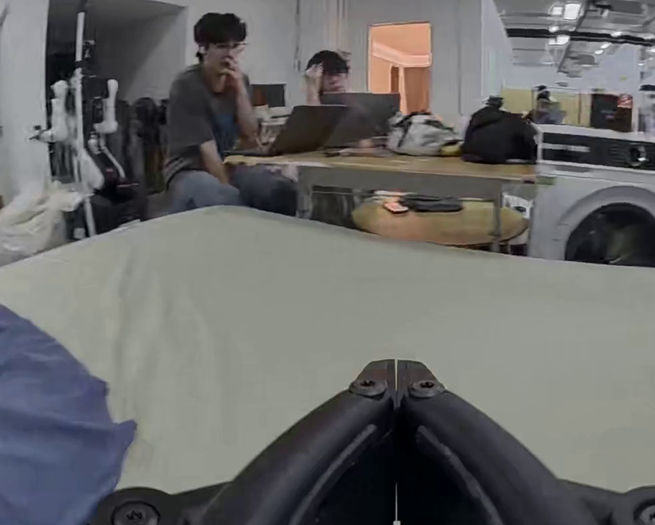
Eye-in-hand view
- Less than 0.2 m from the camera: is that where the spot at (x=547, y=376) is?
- No.
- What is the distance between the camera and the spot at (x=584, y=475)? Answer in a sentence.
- Along the camera's viewing axis, the spot at (x=584, y=475) is 0.264 m out.
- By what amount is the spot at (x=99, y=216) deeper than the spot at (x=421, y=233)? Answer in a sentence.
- The additional distance from the camera to the spot at (x=99, y=216), beyond the spot at (x=421, y=233), is 1.007 m.
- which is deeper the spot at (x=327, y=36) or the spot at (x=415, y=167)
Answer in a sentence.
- In terms of distance to the camera, between the spot at (x=327, y=36) and the spot at (x=415, y=167) the larger belongs to the spot at (x=327, y=36).
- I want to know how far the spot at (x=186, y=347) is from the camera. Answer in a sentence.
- Measured from the camera, the spot at (x=186, y=347) is 0.507 m away.
